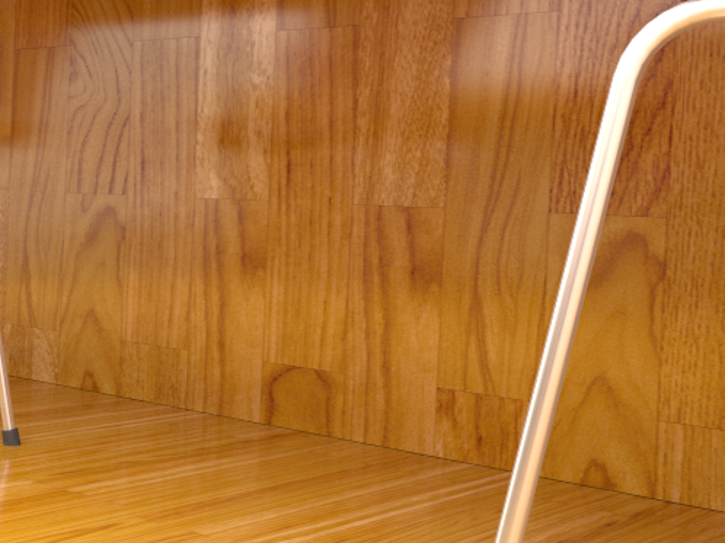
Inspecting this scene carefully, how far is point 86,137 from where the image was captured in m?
1.66

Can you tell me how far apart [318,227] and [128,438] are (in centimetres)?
31

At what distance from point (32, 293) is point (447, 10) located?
0.72 metres

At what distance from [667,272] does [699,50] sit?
0.66 ft

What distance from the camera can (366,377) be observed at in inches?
55.4

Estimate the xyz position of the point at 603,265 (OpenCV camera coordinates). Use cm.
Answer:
(22, -1, 125)

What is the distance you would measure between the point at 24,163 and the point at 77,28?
0.68ft

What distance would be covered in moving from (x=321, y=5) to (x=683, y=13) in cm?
89

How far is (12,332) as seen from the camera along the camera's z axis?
1.75 meters

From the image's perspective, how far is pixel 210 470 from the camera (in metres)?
1.22

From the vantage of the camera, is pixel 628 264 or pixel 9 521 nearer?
pixel 9 521

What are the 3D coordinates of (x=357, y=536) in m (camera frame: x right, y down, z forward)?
(0.00, 0.21, 1.02)

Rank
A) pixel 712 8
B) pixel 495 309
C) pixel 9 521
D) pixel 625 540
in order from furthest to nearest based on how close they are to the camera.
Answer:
1. pixel 495 309
2. pixel 625 540
3. pixel 9 521
4. pixel 712 8

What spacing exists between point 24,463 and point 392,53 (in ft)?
1.88

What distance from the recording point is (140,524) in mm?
1010

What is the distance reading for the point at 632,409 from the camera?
4.06 feet

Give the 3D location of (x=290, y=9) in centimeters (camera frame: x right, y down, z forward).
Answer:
(-8, -30, 146)

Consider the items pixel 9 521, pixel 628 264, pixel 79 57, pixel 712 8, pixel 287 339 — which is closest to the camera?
pixel 712 8

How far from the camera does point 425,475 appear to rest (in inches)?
49.9

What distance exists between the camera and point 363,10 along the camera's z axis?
4.60 ft

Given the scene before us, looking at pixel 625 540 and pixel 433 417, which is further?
pixel 433 417

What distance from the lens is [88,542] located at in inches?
37.4

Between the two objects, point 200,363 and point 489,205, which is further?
point 200,363
